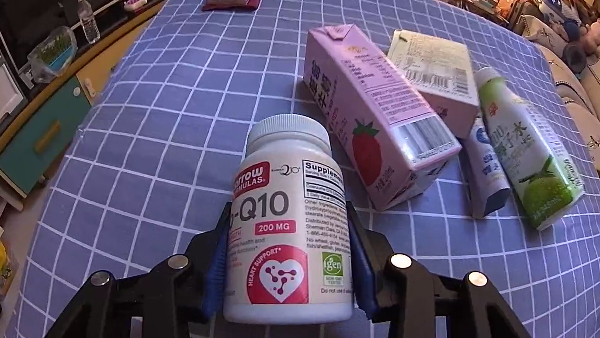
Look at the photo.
The width of the bottle near <288, 249> is 1.6 inches.
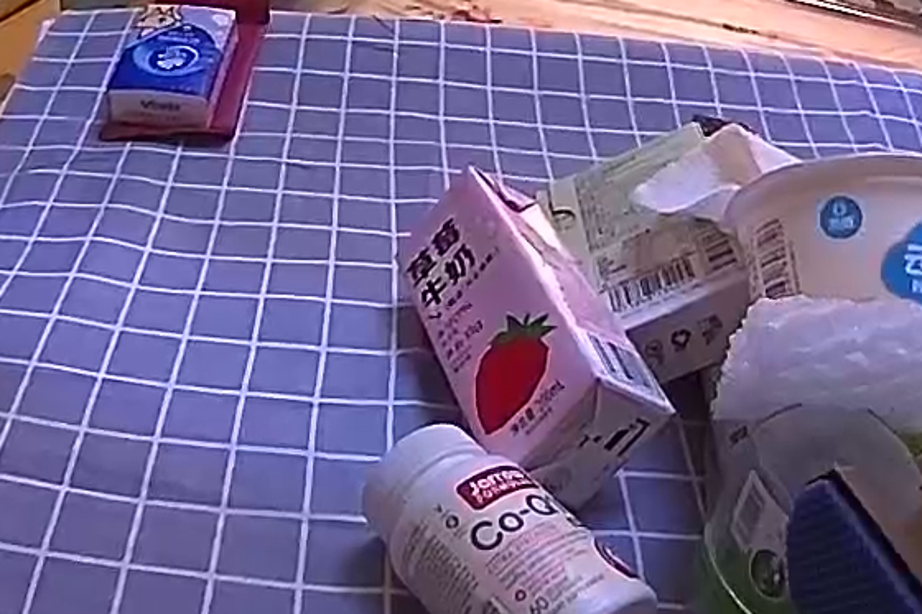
The width of the pink drink carton near <554, 390> is 2.2 inches.
